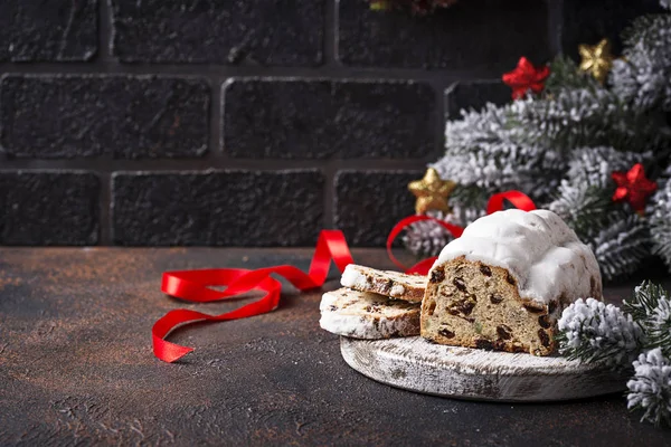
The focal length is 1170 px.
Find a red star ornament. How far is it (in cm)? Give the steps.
Location: (633, 187)
Edges: (624, 172), (644, 207)
Apparent size = sqrt((644 - 624)**2 + (207 - 172)**2) = 40 px
Real size ~ 4.2 cm
Distance = focal length * real size / apparent size = 1170 * 4.2 / 40 = 122.8 cm
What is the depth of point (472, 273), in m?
0.910
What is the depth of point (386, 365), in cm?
90.0
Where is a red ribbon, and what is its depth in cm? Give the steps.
Location: (272, 285)
Edges: (154, 325), (527, 198)
Apparent size = sqrt((527 - 154)**2 + (325 - 198)**2) = 394 px
Real size ~ 39.5 cm
Distance = focal length * real size / apparent size = 1170 * 39.5 / 394 = 117.3 cm
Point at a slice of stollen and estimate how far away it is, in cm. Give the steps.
Location: (368, 315)
Edges: (320, 310), (418, 321)
Apparent size = sqrt((418 - 320)**2 + (321 - 310)**2) = 99 px
Real size ~ 7.9 cm
Distance = focal length * real size / apparent size = 1170 * 7.9 / 99 = 93.4 cm
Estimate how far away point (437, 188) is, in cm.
134.0
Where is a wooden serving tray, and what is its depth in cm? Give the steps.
Location: (476, 372)
Edges: (342, 354), (624, 388)
Apparent size = sqrt((624 - 342)**2 + (388 - 354)**2) = 284 px
Real size ~ 21.2 cm
Distance = focal length * real size / apparent size = 1170 * 21.2 / 284 = 87.3 cm
